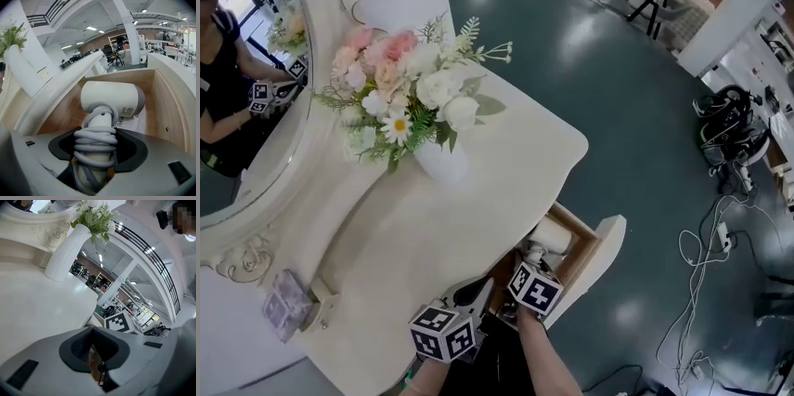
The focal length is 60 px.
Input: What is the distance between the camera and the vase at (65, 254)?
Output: The depth is 150mm.
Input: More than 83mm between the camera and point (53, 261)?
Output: Yes.
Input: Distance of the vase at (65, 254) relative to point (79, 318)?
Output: Straight line: 214mm.
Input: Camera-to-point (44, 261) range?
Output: Roughly 167mm from the viewpoint.
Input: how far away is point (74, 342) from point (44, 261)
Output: About 319mm, straight-line.
